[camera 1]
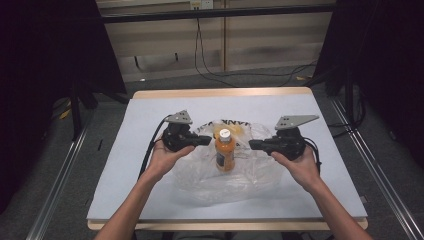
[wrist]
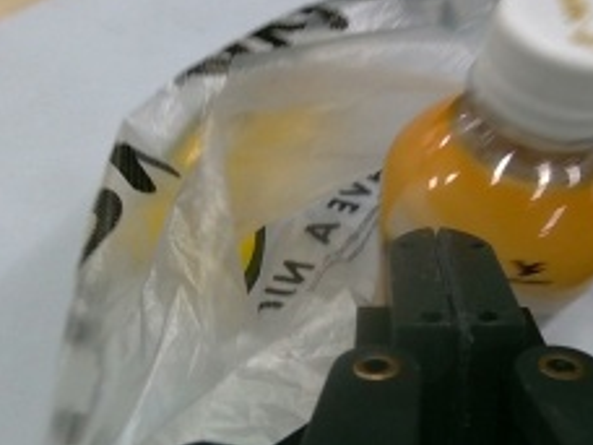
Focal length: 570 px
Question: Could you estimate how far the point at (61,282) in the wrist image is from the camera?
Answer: 0.248 m

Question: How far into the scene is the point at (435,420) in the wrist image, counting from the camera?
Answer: 0.075 m

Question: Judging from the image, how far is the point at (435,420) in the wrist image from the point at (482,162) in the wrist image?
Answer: 0.059 m

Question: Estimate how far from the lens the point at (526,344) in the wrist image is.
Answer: 0.075 m

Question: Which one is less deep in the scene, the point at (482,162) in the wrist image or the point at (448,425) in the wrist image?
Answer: The point at (448,425) in the wrist image

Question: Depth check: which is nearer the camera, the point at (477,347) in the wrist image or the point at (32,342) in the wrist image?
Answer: The point at (477,347) in the wrist image

